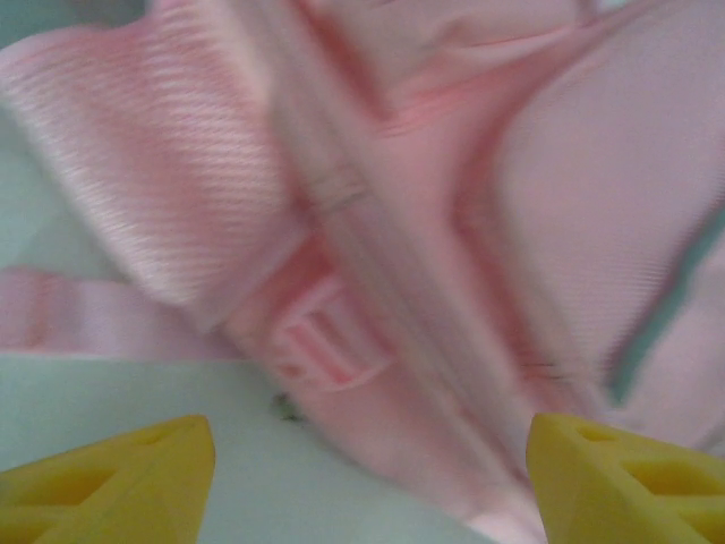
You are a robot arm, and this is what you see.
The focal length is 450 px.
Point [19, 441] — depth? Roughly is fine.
Maybe 133mm.

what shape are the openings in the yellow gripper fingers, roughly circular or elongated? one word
elongated

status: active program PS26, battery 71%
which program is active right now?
program PS26

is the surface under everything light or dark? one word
light

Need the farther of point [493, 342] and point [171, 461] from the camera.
Point [493, 342], it's more distant.

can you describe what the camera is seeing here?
a pink fabric item with straps and a mesh section, probably a backpack, lies on a pale surface and fills most of the view. a strip of teal shows on the right side. two yellow gripper fingers poke in from the bottom corners, and the picture is a bit blurry.

